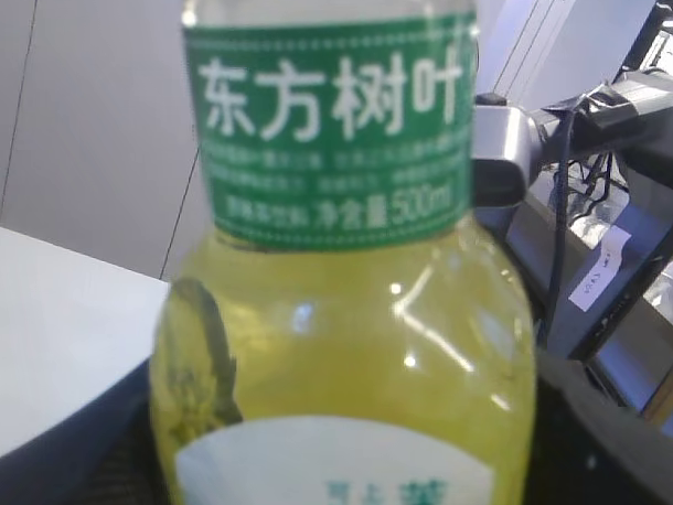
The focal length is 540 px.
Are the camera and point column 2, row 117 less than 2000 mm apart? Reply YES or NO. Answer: YES.
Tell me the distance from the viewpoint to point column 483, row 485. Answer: By my estimate, point column 483, row 485 is 83 mm from the camera.
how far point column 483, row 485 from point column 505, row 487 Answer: Straight-line distance, point column 483, row 485 to point column 505, row 487: 5 mm.
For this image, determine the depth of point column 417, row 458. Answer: Relative to the camera, point column 417, row 458 sits at a depth of 79 mm.
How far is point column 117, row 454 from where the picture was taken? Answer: Point column 117, row 454 sits 84 mm from the camera.
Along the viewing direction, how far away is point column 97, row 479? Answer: By my estimate, point column 97, row 479 is 77 mm from the camera.
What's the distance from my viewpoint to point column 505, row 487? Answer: Along the camera's viewing axis, point column 505, row 487 is 86 mm out.
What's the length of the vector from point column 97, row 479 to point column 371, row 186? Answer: The distance separating point column 97, row 479 and point column 371, row 186 is roughly 55 mm.
